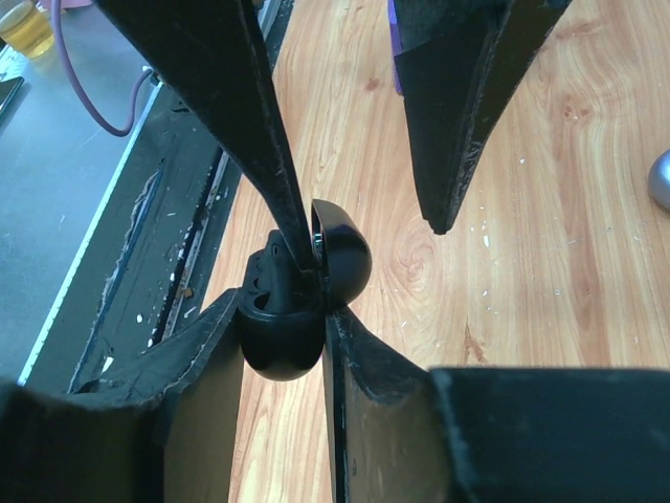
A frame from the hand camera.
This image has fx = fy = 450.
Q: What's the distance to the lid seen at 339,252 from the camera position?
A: 12.0 cm or so.
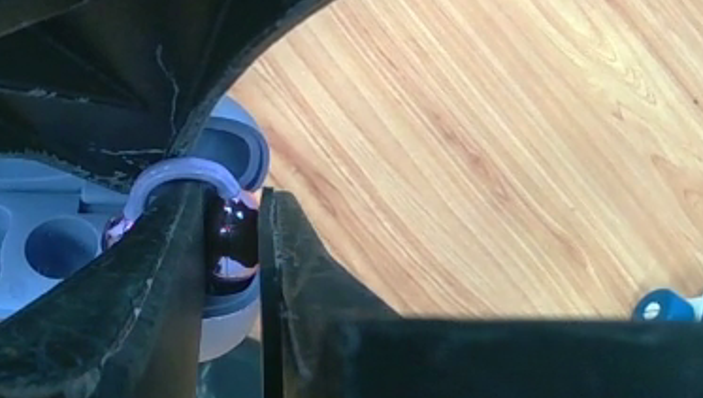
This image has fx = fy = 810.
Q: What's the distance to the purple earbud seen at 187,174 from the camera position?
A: 13.9 cm or so.
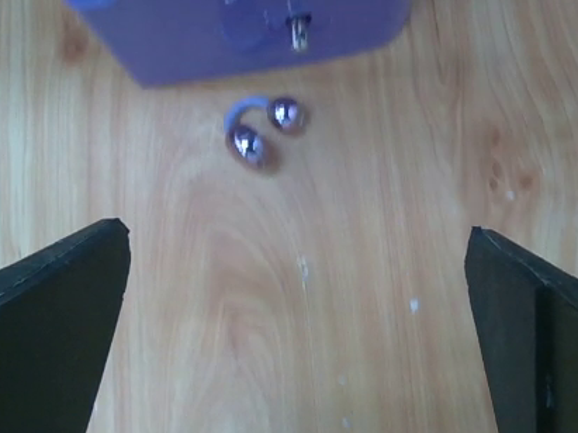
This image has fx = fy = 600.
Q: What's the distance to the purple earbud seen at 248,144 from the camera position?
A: 20.8 cm or so.
